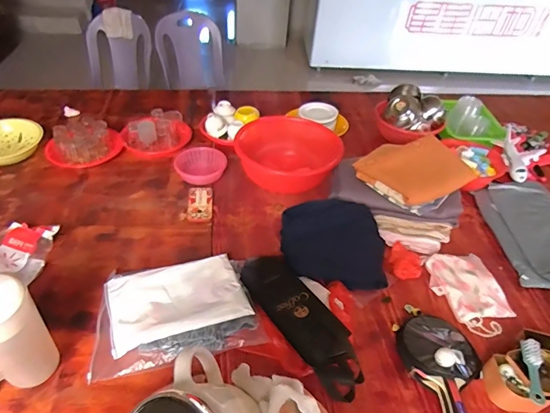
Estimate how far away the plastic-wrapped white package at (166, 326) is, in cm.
91.7
